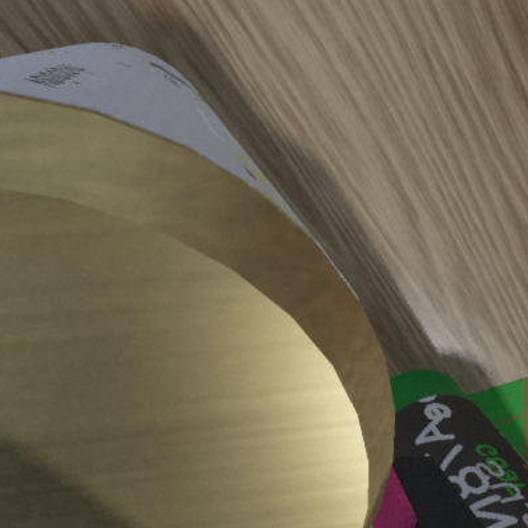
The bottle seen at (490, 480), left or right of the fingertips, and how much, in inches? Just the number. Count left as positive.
-3.5

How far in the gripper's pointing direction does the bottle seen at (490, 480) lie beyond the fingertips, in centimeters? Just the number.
3.5

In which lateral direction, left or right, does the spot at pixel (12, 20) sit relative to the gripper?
left

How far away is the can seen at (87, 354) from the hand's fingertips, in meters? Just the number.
0.084

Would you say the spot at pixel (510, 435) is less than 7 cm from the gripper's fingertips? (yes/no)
no

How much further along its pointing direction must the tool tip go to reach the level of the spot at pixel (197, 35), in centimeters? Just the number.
7.3

